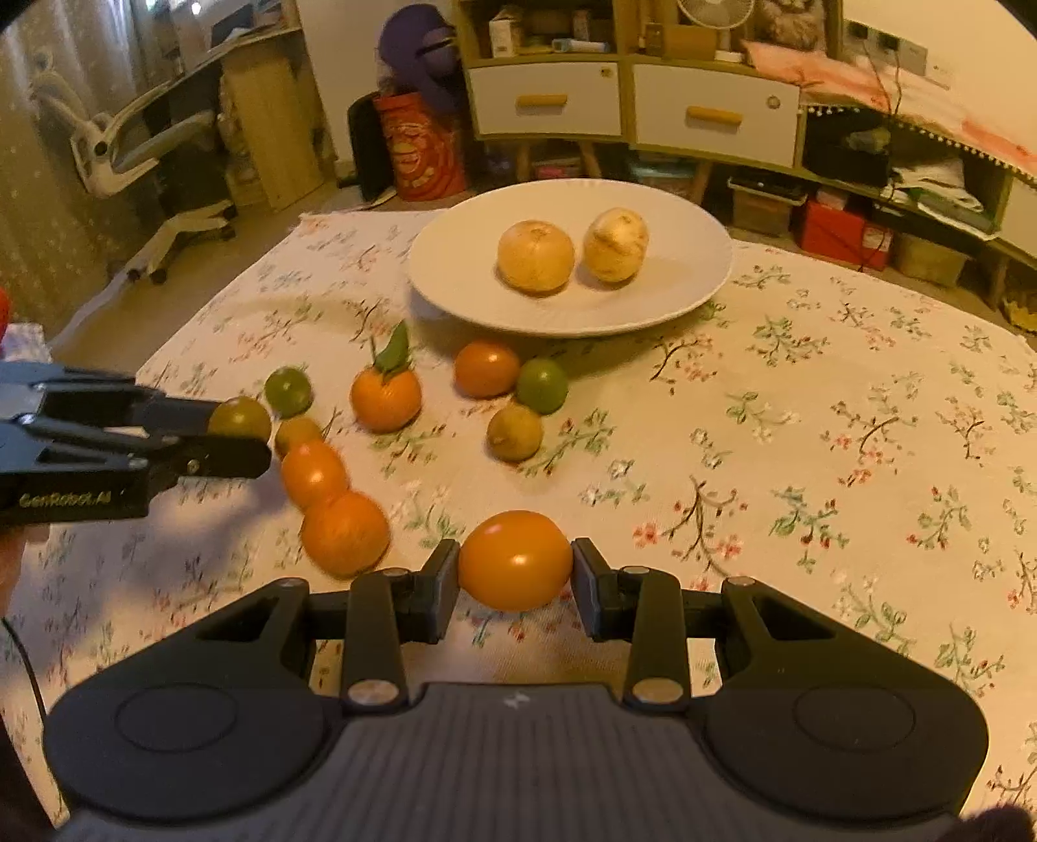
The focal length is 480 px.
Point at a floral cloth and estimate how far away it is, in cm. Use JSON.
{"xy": [811, 453], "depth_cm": 20.4}
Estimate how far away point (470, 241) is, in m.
0.329
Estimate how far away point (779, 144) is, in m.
0.767
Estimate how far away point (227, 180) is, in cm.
146.5
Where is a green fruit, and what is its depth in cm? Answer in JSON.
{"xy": [238, 418], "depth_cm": 18.3}
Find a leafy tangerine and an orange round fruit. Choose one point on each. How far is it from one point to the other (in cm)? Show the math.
Leafy tangerine: at (386, 397), depth ≈ 23.7 cm
Orange round fruit: at (516, 568), depth ≈ 12.8 cm
Gap across the image ≈ 8.6 cm
Depth gap = 23.7 - 12.8 = 10.9 cm
Total distance = √(gap across the image² + depth gap²) = √(8.6² + 10.9²) = 13.9 cm
